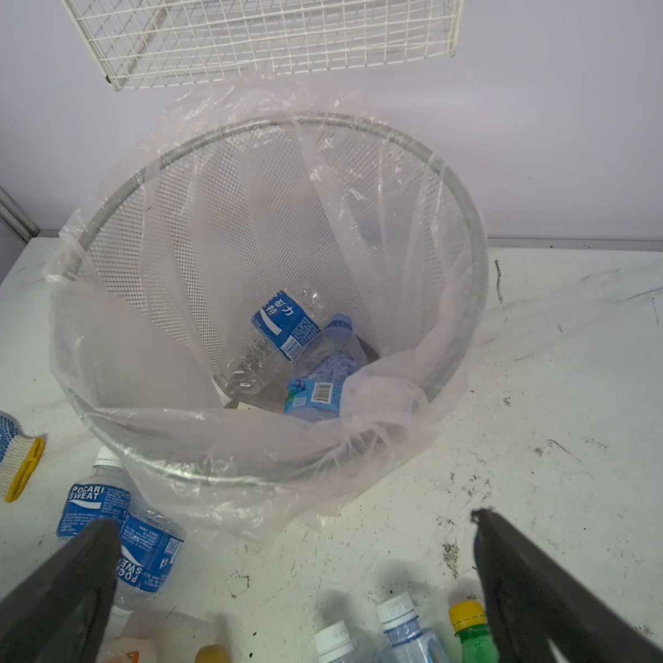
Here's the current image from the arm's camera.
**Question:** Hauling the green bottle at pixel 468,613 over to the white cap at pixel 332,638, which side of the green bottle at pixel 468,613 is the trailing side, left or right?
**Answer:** right

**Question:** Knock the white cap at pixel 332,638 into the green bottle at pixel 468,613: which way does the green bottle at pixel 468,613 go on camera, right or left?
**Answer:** right

